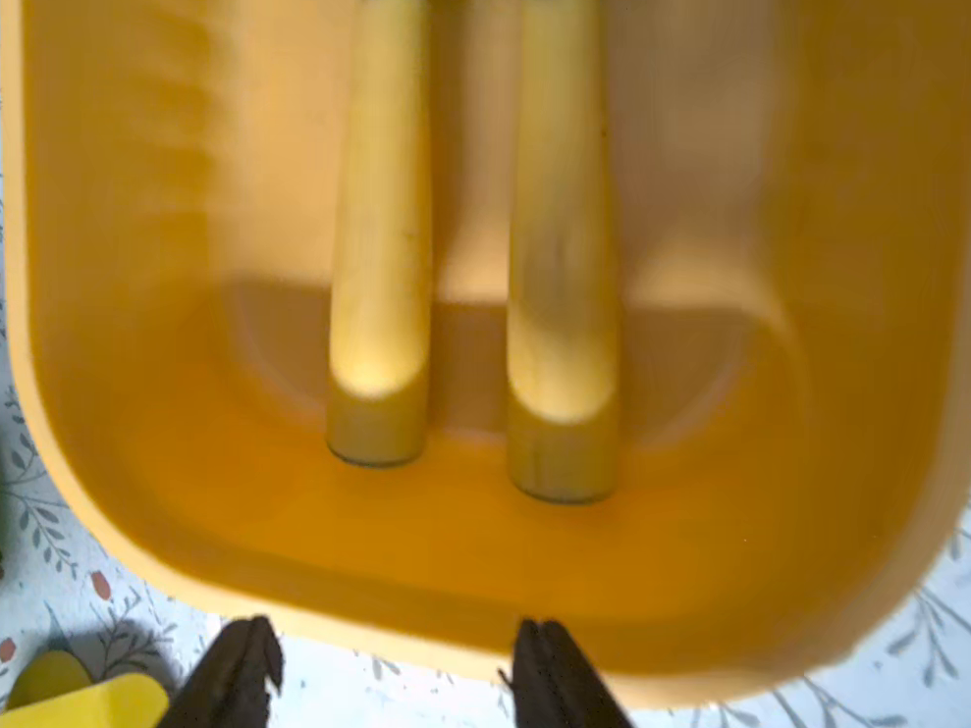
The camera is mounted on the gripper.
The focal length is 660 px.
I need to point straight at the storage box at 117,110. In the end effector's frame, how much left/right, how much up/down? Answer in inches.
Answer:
Left by 2.6in, up by 2.0in.
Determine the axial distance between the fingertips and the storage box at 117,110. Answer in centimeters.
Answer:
9.2cm.
